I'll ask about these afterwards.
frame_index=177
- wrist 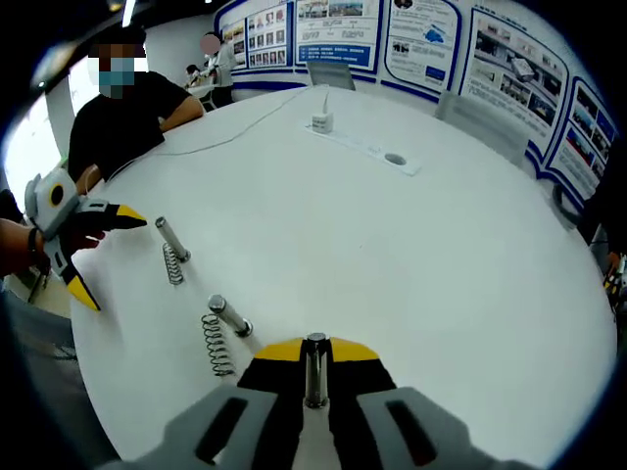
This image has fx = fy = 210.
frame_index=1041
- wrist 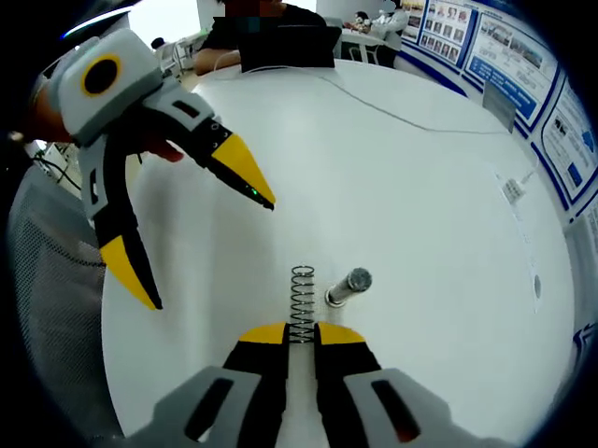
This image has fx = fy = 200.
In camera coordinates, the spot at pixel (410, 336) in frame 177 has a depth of 150mm.
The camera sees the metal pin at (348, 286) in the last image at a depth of 86mm.
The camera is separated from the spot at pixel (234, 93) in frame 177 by 3039mm.
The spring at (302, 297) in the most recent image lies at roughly 133mm from the camera.
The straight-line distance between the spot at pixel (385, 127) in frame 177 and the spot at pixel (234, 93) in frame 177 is 4087mm.
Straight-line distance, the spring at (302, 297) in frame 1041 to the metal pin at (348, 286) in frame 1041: 56mm.
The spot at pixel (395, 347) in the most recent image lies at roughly 115mm from the camera.
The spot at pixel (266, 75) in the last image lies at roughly 324mm from the camera.
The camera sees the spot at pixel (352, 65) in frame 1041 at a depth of 387mm.
